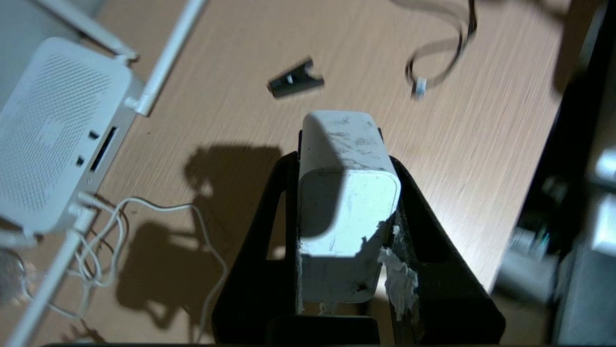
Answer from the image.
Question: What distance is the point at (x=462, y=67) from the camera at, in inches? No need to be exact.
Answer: 15in

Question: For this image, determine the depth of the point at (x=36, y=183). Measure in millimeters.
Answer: 364mm

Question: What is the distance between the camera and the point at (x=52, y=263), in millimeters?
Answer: 376mm

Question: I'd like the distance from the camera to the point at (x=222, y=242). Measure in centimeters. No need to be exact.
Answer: 37cm

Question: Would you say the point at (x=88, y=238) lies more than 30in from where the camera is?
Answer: no

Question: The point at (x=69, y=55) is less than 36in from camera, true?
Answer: yes

